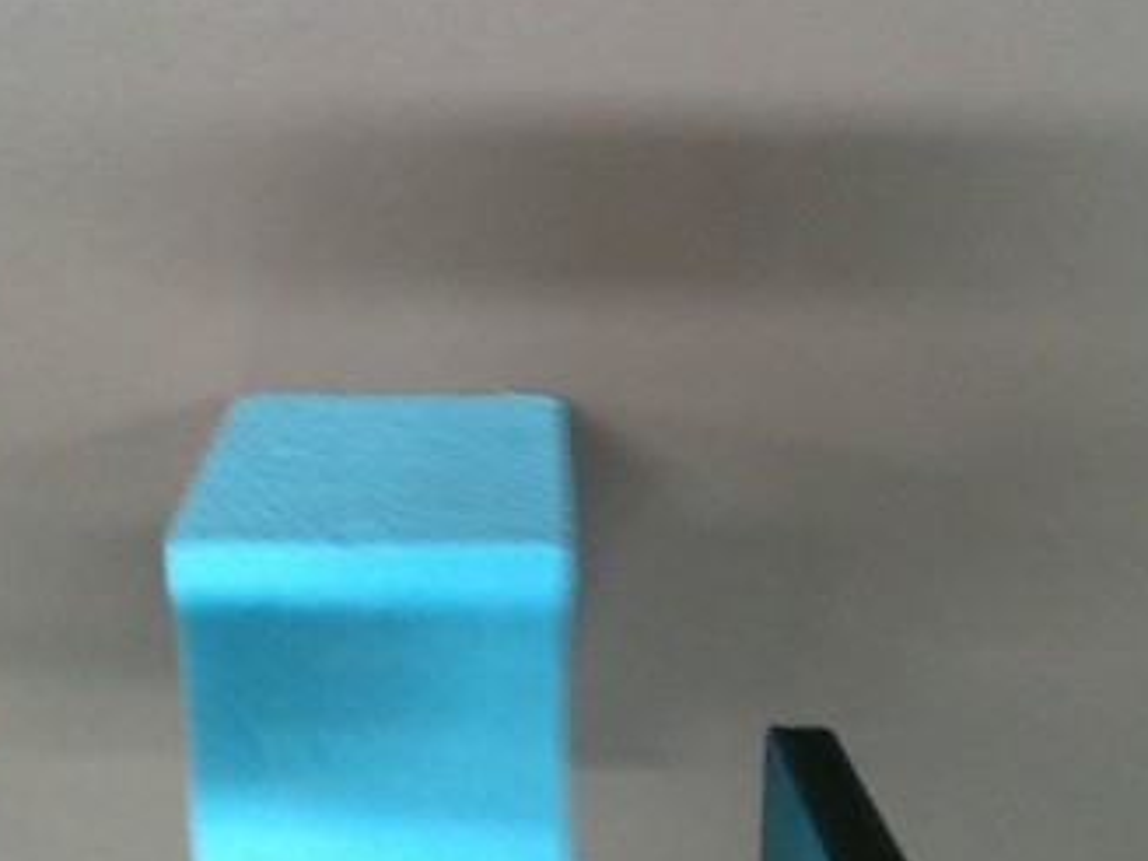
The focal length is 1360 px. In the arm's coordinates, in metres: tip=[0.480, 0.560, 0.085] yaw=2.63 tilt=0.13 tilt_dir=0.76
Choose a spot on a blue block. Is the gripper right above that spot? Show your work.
Blue block: at (369, 554)
Where the gripper would land: (399, 618)
Offset right in the image: about -0.004 m
Offset up in the image: about 0.009 m
Image right, in the arm's axes = (cos(yaw), sin(yaw)) = (cos(2.63), sin(2.63)) = (-0.872, 0.490)
Image up, in the arm's axes = (-sin(yaw), cos(yaw)) = (-0.490, -0.872)
Move = offset right * image right + offset up * image up = -0.004 * (-0.872, 0.490) + 0.009 * (-0.490, -0.872) = (-0.001, -0.010) m
New position = tip + move = (0.480, 0.560) + (-0.001, -0.010) = (0.479, 0.550) m
Length of the move = sqrt((-0.001)^2 + (-0.010)^2) = 0.010 m
Lined up (within 0.02 m)? 0.010 < 0.02, so yes
